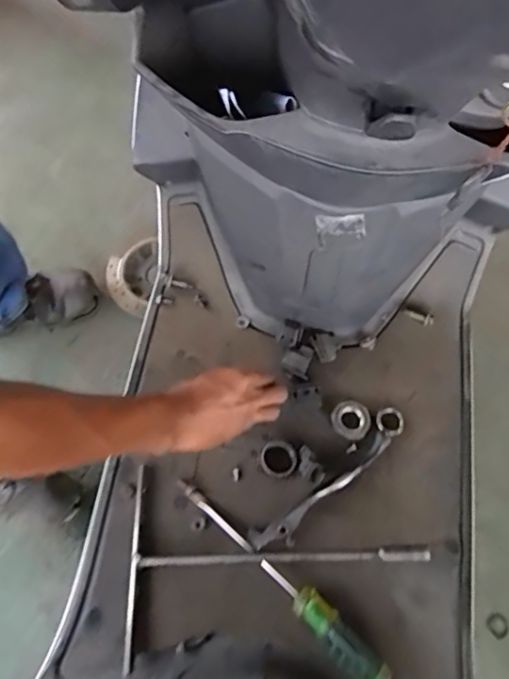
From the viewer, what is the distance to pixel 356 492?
2.154ft

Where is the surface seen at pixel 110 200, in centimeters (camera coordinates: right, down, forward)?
(-33.6, -32.5, 128.5)

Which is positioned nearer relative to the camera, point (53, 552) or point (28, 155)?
point (53, 552)

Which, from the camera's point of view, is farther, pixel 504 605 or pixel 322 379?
pixel 504 605

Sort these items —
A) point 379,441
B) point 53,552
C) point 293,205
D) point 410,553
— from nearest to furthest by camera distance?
point 293,205, point 410,553, point 379,441, point 53,552

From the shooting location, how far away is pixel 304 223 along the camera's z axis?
550 millimetres

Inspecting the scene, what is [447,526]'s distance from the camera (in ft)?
2.12

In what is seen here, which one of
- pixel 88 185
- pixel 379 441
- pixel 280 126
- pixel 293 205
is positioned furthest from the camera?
pixel 88 185

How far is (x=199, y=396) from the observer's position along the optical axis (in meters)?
0.58

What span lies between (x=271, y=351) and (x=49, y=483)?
54.7 cm

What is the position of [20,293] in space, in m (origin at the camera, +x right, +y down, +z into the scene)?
(-0.444, -0.088, 1.060)

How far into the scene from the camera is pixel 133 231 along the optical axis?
4.142 feet

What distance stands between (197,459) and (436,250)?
39.7cm

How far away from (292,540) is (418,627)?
150mm

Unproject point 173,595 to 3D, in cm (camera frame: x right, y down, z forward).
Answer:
(-8.4, 26.4, 61.6)

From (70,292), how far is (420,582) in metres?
0.84

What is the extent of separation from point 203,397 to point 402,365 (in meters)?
0.27

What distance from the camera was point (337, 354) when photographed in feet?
2.34

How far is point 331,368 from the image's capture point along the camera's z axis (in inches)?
27.76

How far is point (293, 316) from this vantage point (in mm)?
701

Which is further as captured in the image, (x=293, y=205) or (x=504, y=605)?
(x=504, y=605)

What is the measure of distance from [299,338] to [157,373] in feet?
0.60

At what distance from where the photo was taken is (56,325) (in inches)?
46.92
